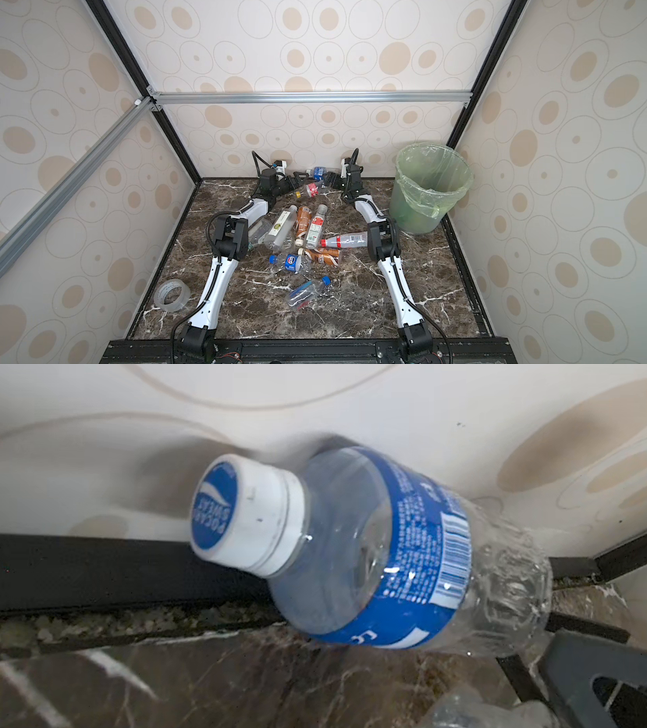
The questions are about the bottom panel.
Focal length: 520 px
From this photo, how wide is the blue-labelled bottle near x=381, y=550?
=> 6.0 centimeters
Find the distance between the blue-labelled bottle near x=381, y=550 and the camera.
=> 16.0 centimeters
